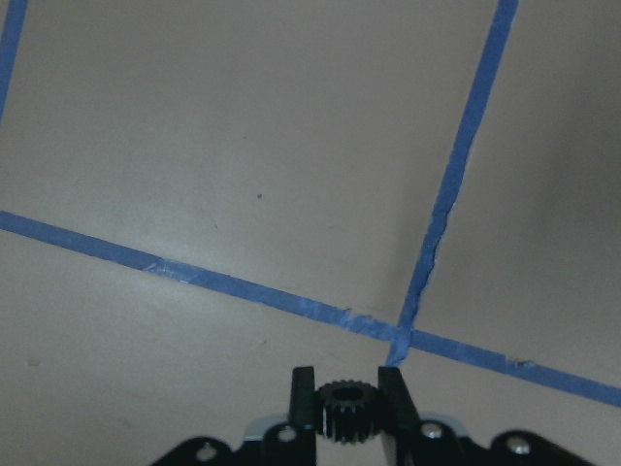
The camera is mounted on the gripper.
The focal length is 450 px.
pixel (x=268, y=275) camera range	24.1 cm.
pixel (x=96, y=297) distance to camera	24.7 cm.
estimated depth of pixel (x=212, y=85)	23.5 cm.
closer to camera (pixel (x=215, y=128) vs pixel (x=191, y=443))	Pixel (x=191, y=443).
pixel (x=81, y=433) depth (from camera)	25.3 cm.
